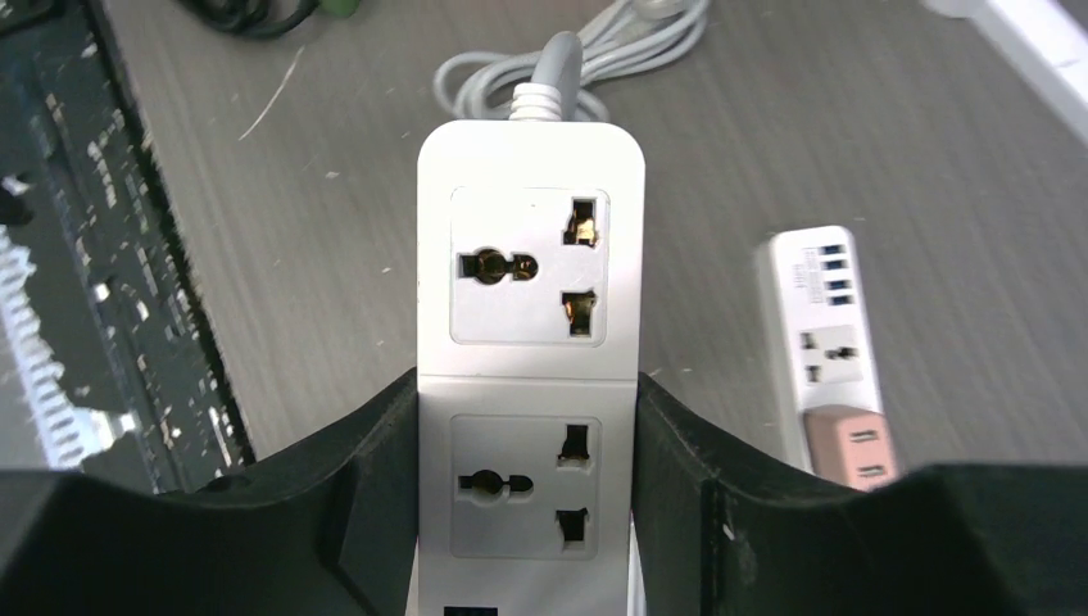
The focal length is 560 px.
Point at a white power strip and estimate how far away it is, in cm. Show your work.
Location: (530, 185)
Endpoints: (418, 367), (636, 370)
Apparent span = √((636 - 418)² + (370 - 367)²) = 218 px
True span ≈ 4.6 cm
Distance from the camera = focal length · true span / apparent span = 560 · 4.6 / 218 = 11.8 cm
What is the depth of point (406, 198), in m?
0.381
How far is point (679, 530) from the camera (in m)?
0.089
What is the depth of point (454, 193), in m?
0.114
